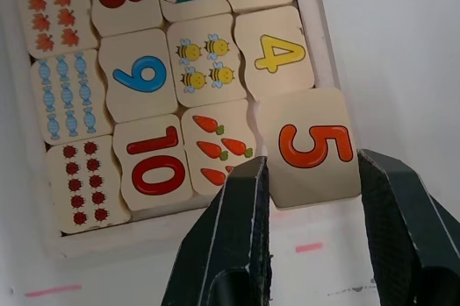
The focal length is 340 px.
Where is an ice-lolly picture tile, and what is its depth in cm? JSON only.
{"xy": [83, 172], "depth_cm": 13.8}
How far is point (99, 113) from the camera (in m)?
0.138
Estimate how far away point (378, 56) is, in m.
0.144
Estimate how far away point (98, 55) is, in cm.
13.8
